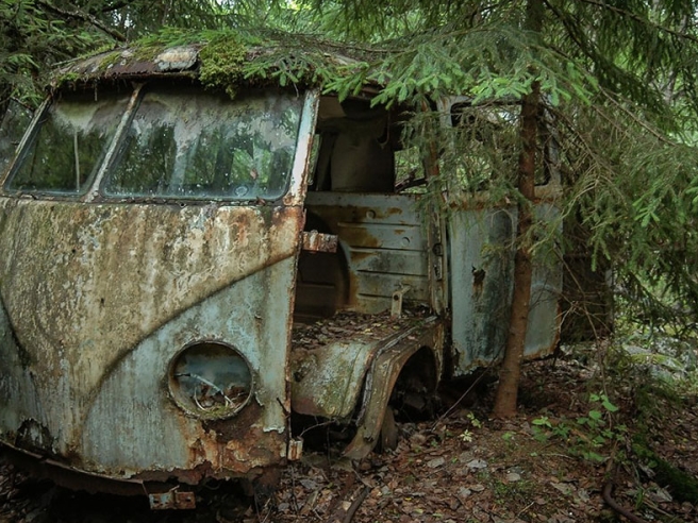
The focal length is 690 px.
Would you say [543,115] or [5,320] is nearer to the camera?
[5,320]

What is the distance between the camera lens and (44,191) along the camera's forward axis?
3861mm

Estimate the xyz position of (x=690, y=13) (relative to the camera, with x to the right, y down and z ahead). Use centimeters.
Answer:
(230, -167, 460)

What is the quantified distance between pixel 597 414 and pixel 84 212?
3.42 m

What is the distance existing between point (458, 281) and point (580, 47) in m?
1.88

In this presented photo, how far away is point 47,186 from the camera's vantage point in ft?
12.7

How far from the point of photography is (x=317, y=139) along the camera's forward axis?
19.7ft

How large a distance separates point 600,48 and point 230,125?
2910 mm

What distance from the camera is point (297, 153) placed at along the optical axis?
11.7ft

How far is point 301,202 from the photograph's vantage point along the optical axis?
339cm

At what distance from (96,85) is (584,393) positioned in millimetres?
4147

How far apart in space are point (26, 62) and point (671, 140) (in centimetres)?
468

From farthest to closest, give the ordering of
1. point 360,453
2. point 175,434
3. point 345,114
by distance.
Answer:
point 345,114 → point 360,453 → point 175,434

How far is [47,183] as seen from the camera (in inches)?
154

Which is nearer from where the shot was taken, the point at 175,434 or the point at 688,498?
the point at 175,434

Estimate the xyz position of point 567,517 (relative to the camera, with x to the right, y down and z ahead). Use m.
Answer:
(1.21, 1.41, 3.80)

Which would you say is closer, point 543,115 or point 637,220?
point 637,220

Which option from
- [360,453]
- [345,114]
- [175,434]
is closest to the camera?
[175,434]

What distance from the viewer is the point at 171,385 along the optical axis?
3219mm

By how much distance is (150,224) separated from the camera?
338 centimetres

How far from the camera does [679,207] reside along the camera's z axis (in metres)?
3.21

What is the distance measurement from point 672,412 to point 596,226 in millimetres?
2735

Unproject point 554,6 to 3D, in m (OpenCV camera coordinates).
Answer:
(1.43, -1.77, 4.73)
